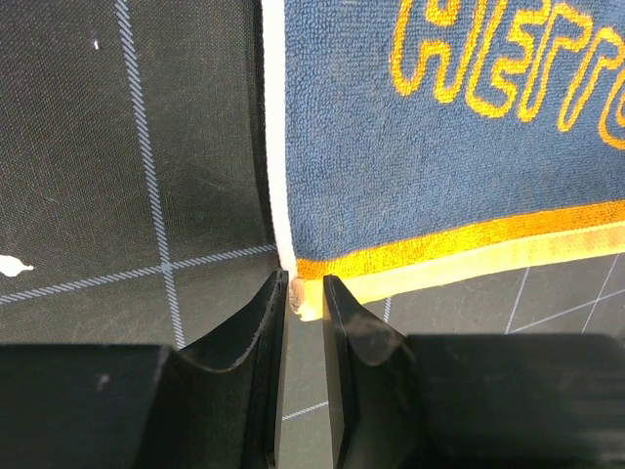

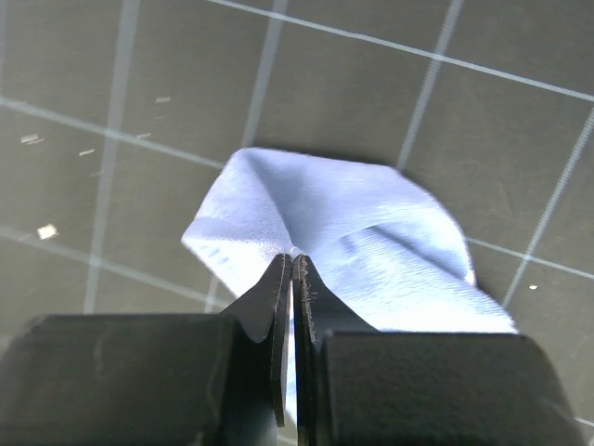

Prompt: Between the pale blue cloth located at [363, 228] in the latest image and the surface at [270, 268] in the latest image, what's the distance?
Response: 0.128 m

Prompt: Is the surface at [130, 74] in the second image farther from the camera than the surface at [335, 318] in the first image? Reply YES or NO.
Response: YES

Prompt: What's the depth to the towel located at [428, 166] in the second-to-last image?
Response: 0.163 m

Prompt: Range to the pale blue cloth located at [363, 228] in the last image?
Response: 0.239 m

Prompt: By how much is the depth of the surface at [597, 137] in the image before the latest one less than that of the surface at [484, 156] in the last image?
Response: 0.048 m

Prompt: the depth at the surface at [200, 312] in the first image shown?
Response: 0.157 m

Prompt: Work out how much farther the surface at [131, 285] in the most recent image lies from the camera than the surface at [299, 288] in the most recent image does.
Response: 0.199 m

